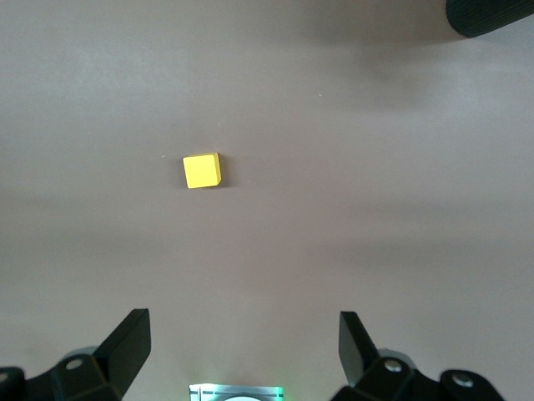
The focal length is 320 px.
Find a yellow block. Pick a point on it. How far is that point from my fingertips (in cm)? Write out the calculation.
Where the fingertips would meet: pixel (247, 319), depth ≈ 16.4 cm
Yellow block: pixel (202, 171), depth ≈ 51.8 cm
Ahead = object depth − fingertip depth = 51.8 − 16.4 = 35.4 cm
Right of the fingertips ≈ -9.6 cm
Down from the fingertips ≈ -10.8 cm
Distance = √(ahead² + right² + down²) = √(35.4² + (-9.6)² + (-10.8)²) = 38.2 cm
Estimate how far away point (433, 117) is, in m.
0.536
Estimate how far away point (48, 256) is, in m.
0.602
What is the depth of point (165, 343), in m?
0.644
